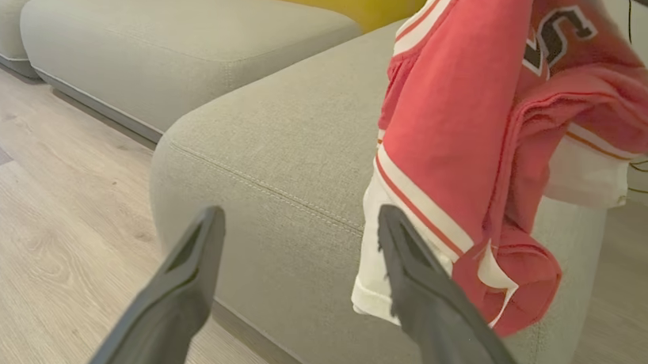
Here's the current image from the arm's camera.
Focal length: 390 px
Q: How far is the point at column 272, row 6 from where the picture was taken? Report lengths in millimetres. Reply in plain English.
A: 1102 millimeters from the camera.
Q: Distance of the point at column 181, row 59 from the lens? Report lengths in millimetres. Reply in plain English.
A: The depth is 835 millimeters.
Q: Let me check the distance from the point at column 412, row 275 to the point at column 316, row 59. Report lengths in millimetres. Reply in plain English.
A: They're about 686 millimeters apart.
Q: whether the point at column 412, row 275 is farther from the viewer than the point at column 577, row 104
Return a boolean.
A: false
